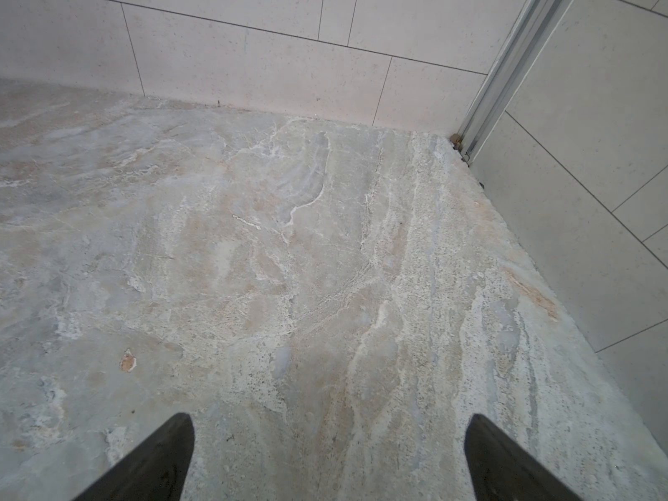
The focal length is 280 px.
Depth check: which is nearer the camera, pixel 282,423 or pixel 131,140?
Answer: pixel 282,423
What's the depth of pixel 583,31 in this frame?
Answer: 32.9 cm
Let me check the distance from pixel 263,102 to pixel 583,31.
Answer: 37.1 cm
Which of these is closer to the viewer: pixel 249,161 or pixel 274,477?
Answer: pixel 274,477
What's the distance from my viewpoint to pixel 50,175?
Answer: 23.0 cm
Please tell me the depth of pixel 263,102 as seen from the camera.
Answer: 39.6 cm
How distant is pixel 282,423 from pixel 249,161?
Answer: 23.9 cm
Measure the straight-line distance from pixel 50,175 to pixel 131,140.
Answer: 7.5 cm
